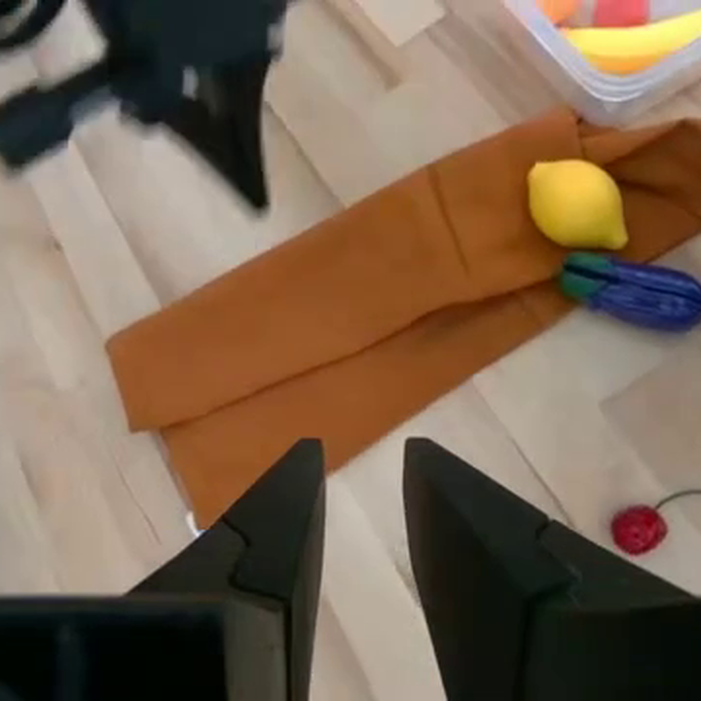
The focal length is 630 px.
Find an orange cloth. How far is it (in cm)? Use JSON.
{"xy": [314, 347], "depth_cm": 38.4}
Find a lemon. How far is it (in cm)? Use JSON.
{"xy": [575, 193], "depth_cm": 33.5}
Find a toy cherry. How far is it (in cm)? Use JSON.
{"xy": [639, 526], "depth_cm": 30.3}
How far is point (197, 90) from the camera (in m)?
0.27
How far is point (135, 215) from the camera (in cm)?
45.7
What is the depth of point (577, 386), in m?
0.35
